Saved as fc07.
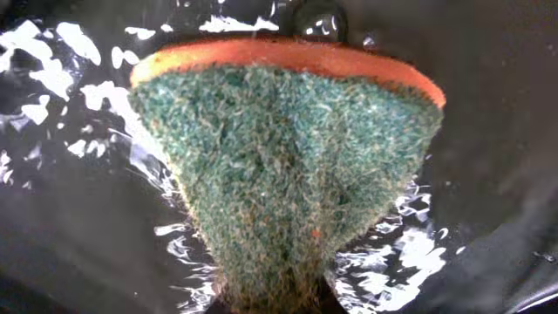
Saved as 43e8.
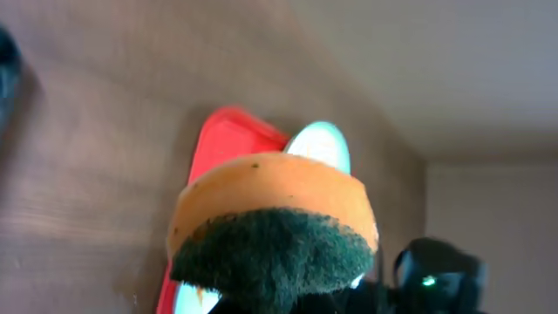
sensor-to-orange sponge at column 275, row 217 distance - 0.061 metres
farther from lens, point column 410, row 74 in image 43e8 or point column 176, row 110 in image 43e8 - Point column 410, row 74 in image 43e8
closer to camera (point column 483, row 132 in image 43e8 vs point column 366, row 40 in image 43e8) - Point column 366, row 40 in image 43e8
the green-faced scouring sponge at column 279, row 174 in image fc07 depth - 0.067 metres
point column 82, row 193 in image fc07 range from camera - 0.083 metres
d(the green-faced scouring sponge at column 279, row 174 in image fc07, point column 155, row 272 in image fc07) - 0.067 metres
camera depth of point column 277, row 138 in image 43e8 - 0.404 metres
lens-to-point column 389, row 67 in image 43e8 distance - 0.551 metres
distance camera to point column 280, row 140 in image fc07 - 0.067 metres
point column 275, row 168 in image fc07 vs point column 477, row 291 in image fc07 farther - Point column 477, row 291 in image fc07
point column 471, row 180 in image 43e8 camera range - 0.991 metres
